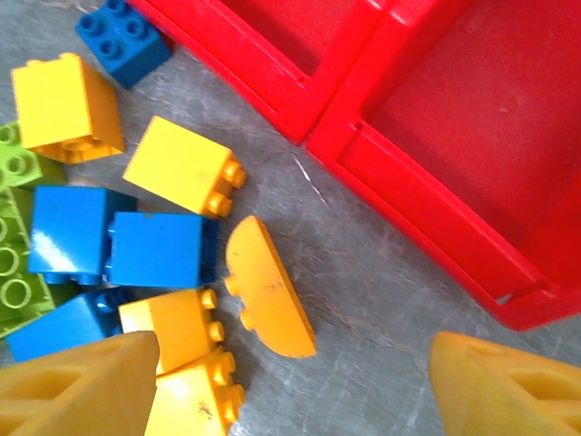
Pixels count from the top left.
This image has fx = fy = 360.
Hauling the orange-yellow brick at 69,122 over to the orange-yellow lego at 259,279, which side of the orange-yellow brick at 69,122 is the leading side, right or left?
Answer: right
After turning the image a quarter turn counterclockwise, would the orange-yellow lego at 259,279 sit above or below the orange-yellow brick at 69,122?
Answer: above
